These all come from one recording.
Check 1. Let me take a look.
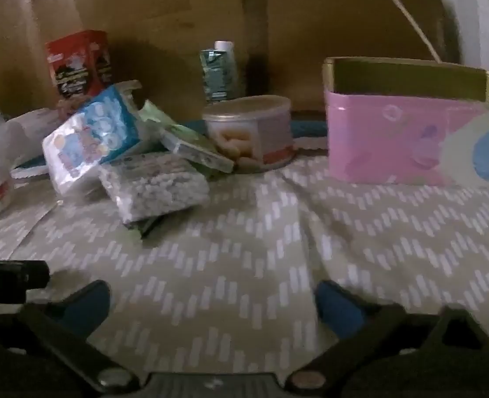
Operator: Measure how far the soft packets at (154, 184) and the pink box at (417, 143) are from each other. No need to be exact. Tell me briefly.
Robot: Approximately 177 mm.
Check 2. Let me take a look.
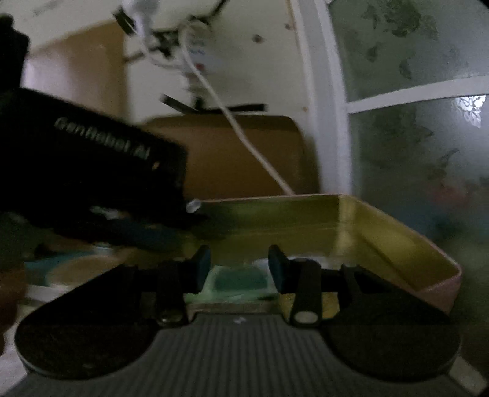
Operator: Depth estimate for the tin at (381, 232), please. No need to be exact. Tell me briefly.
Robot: Roughly 246 mm from the viewpoint.
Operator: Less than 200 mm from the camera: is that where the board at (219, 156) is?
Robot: No.
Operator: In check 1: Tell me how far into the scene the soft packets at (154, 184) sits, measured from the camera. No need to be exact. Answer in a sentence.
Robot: The depth is 197 mm.
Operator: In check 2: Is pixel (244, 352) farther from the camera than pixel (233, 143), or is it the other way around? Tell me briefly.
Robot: Pixel (233, 143), by depth.
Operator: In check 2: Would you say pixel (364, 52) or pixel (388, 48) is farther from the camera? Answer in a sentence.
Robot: Pixel (364, 52) is the farther one.
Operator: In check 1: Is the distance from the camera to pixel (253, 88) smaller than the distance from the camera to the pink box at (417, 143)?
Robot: No.
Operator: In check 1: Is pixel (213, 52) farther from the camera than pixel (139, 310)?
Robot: Yes.
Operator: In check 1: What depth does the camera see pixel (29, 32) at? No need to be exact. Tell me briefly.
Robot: 466 mm.
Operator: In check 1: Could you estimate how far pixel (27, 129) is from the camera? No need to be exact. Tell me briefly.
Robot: 412 mm from the camera.
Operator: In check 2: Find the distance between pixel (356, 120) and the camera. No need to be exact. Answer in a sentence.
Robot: It's roughly 382 mm from the lens.
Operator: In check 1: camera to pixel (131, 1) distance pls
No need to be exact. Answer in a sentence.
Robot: That's 454 mm.
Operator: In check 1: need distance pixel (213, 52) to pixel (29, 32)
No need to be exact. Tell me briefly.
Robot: Estimated: 375 mm.
